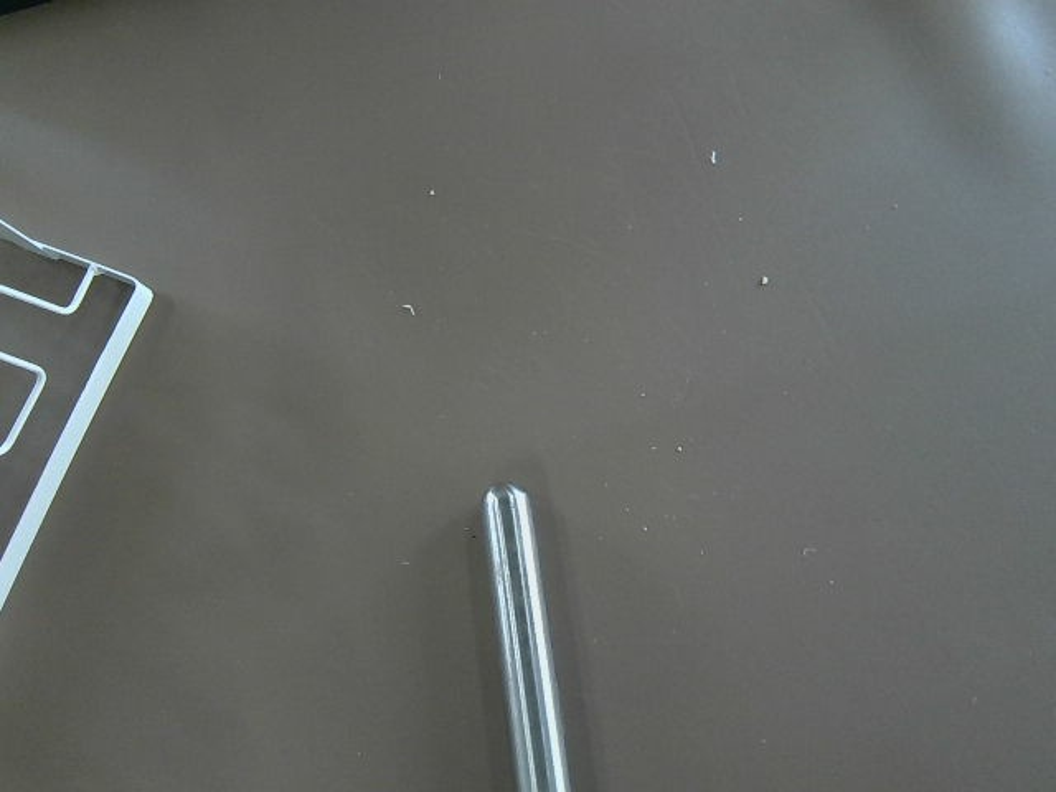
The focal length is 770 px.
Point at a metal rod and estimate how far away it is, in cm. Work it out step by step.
Location: (537, 733)
Endpoints: (501, 642), (548, 636)
Apparent size = √((548 - 501)² + (642 - 636)²) = 47 px
True size ≈ 2.1 cm
Depth = focal length × true size / apparent size = 770 × 2.1 / 47 = 34.4 cm
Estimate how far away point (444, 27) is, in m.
0.417
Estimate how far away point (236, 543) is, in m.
0.355
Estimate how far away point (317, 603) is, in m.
0.349
